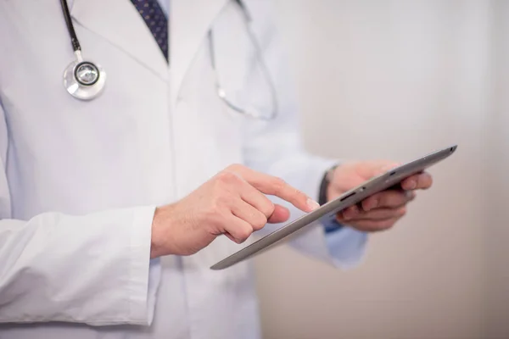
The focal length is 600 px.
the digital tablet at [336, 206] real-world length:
24 centimeters
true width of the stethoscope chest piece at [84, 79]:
4 centimeters
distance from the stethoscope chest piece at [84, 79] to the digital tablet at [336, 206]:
28 centimeters
